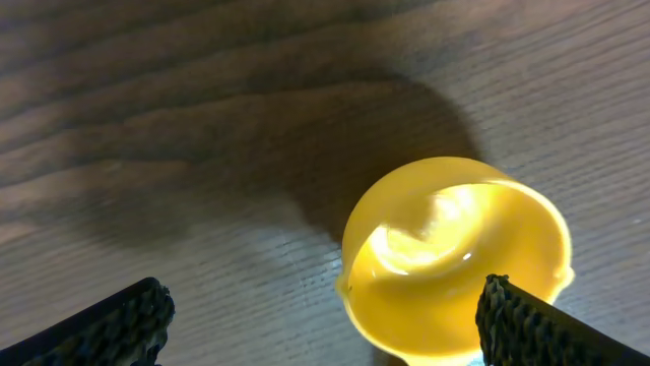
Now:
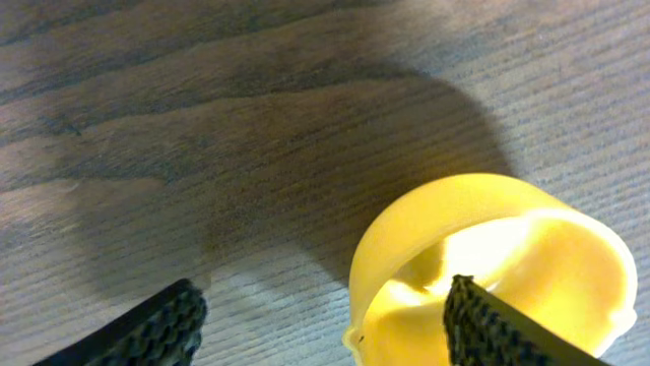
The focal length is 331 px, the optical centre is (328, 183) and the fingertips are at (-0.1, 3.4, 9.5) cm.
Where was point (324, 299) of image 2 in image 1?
[323, 268]
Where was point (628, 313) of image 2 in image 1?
[567, 270]
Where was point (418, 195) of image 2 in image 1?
[398, 172]
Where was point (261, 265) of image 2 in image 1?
[269, 238]
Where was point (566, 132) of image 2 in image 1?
[526, 126]
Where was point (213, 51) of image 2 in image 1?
[233, 57]
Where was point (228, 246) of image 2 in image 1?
[241, 220]
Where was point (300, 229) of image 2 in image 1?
[301, 206]
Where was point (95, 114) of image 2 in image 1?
[136, 107]
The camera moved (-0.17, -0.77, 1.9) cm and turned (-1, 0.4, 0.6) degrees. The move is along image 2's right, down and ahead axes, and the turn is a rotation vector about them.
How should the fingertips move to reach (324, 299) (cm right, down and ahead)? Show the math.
Match in image 1: (323, 268)
Lens distortion: small
With the camera's turn undone = (323, 268) rotated by (1, -0.4, -0.6) degrees = (322, 262)
Disparity in y = 262 − 299 = -37 px
Pixels from centre = 262 − 183 = 79 px
Depth = (focal length × move down − pixels from centre × move ahead) ÷ disparity = (331 × (-0.77) − 79 × 1.9) ÷ (-37) = (-254.87 − 150.1) ÷ (-37) = -404.97 ÷ (-37) = 10.9 cm
Right of the camera = (x − centre x) × depth ÷ focal length = (324 − 328) × 10.9 ÷ 331 = -0.1 cm
Down from the camera = (y − centre y) × depth ÷ focal length = (299 − 183) × 10.9 ÷ 331 = 3.8 cm
From the fingertips = (right, down, depth) − fingertips = (-0.1, 3.8, 10.9) − (-0.1, 3.4, 9.5) = (0.0, 0.4, 1.4) cm
Between the fingers? maybe
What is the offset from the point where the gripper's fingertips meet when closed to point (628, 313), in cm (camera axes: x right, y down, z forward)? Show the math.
Match in image 1: (567, 270)
Lens distortion: small
With the camera's turn undone = (567, 270) rotated by (1, -0.4, -0.6) degrees = (563, 261)
Disparity in x = 563 − 628 = -65 px
Pixels from centre = 563 − 328 = 235 px
Depth = (focal length × move right − pixels from centre × move ahead) ÷ disparity = (331 × (-0.17) − 235 × 1.9) ÷ (-65) = (-56.27 − 446.5) ÷ (-65) = -502.77 ÷ (-65) = 7.7 cm
Right of the camera = (x − centre x) × depth ÷ focal length = (628 − 328) × 7.7 ÷ 331 = 7.0 cm
Down from the camera = (y − centre y) × depth ÷ focal length = (313 − 183) × 7.7 ÷ 331 = 3.0 cm
From the fingertips = (right, down, depth) − fingertips = (7.0, 3.0, 7.7) − (-0.1, 3.4, 9.5) = (7.1, -0.4, -1.8) cm
Between the fingers? no
